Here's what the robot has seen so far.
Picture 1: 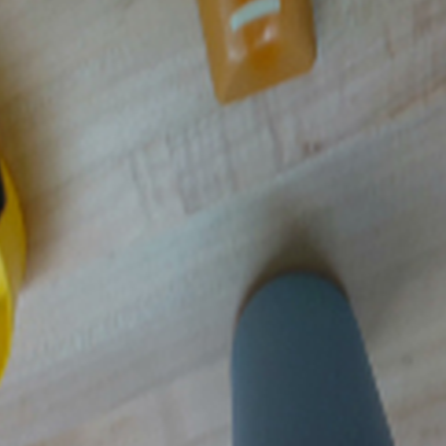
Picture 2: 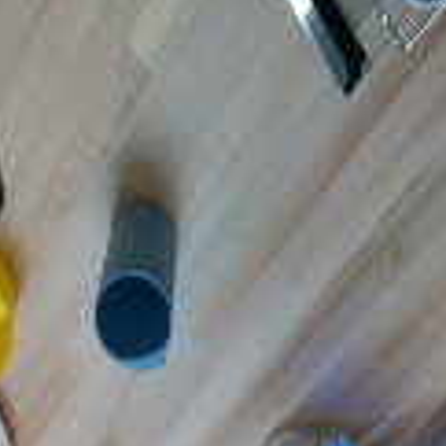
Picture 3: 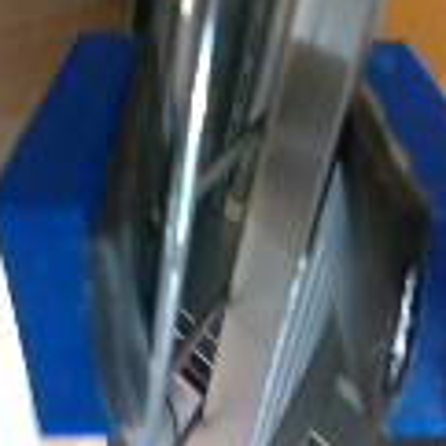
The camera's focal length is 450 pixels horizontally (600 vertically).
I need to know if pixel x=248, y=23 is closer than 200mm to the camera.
no
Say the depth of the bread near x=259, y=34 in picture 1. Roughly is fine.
The depth at the bread near x=259, y=34 in picture 1 is 193mm.
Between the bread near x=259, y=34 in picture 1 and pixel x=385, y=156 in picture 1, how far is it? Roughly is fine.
From pixel x=385, y=156 in picture 1 to the bread near x=259, y=34 in picture 1 it is 87mm.
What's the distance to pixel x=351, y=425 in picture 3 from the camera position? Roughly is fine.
The distance between the lens and pixel x=351, y=425 in picture 3 is 242mm.
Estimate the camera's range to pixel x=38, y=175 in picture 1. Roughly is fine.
The distance from the camera to pixel x=38, y=175 in picture 1 is 238mm.
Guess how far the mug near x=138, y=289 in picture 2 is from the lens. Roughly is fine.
The mug near x=138, y=289 in picture 2 is at a depth of 516mm.
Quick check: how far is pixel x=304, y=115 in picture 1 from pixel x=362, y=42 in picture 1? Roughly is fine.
A straight line from pixel x=304, y=115 in picture 1 to pixel x=362, y=42 in picture 1 would be 37mm long.
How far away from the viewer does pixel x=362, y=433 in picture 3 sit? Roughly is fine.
Pixel x=362, y=433 in picture 3 appears at a camera distance of 240mm.
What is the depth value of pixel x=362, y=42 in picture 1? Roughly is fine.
The distance between the lens and pixel x=362, y=42 in picture 1 is 216mm.
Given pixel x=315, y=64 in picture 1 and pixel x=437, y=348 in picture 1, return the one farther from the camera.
As for pixel x=315, y=64 in picture 1 and pixel x=437, y=348 in picture 1, the farther away is pixel x=437, y=348 in picture 1.
